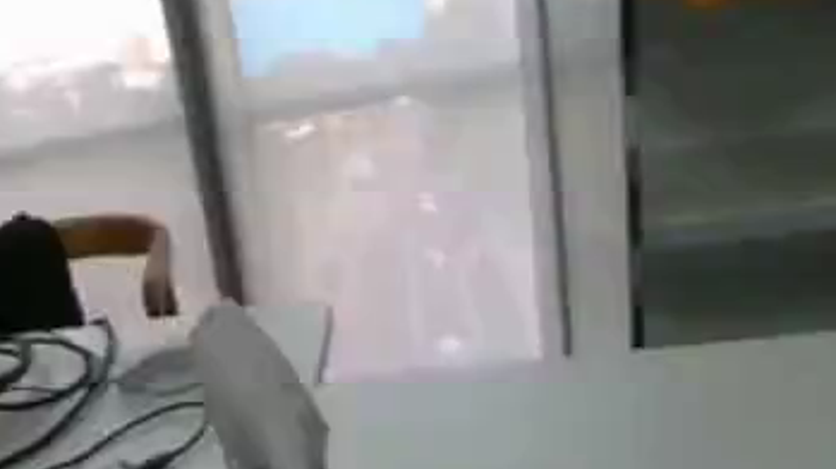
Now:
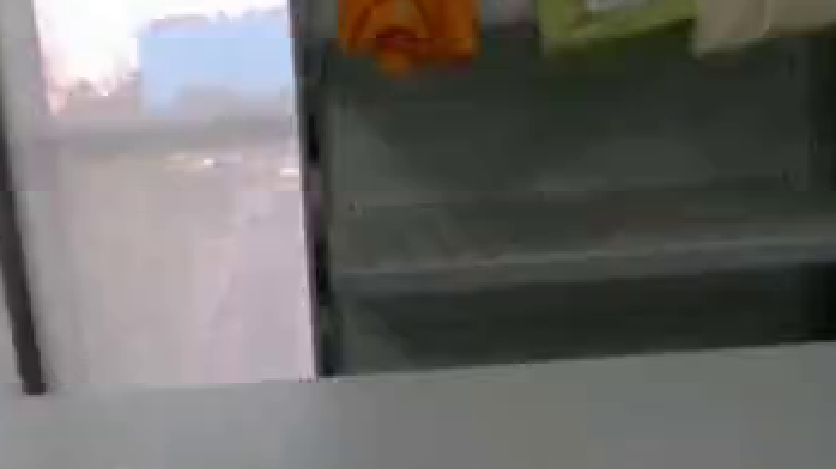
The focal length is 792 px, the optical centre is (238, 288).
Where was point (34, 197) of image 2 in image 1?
[241, 169]
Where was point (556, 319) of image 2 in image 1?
[834, 263]
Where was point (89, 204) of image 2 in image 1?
[298, 173]
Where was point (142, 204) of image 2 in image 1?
[353, 169]
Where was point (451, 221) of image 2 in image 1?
[725, 163]
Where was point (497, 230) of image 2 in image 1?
[788, 170]
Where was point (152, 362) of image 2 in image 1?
[365, 329]
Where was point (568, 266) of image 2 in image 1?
out of view
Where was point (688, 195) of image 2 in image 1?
out of view
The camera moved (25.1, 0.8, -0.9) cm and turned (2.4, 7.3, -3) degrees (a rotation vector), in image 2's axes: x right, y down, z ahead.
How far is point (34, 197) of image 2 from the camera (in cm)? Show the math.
Match in image 1: (241, 169)
Lens distortion: small
With the camera's turn undone = (241, 169) rotated by (-2.4, -7.3, 3) degrees = (145, 200)
Shift in x = 145 − 34 = 111 px
Pixels from centre = 145 − 238 = -93 px
Depth = (focal length × move right − pixels from centre × move ahead) ÷ shift = (792 × 25.1 − (-93) × (-0.9)) ÷ 111 = (19879.2 − 83.7) ÷ 111 = 19795.5 ÷ 111 = 178.3 cm
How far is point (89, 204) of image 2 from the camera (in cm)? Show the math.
Match in image 1: (298, 173)
Lens distortion: small
With the camera's turn undone = (298, 173) rotated by (-2.4, -7.3, 3) degrees = (202, 208)
Shift in x = 202 − 89 = 113 px
Pixels from centre = 202 − 238 = -36 px
Depth = (focal length × move right − pixels from centre × move ahead) ÷ shift = (792 × 25.1 − (-36) × (-0.9)) ÷ 113 = (19879.2 − 32.4) ÷ 113 = 19846.8 ÷ 113 = 175.6 cm
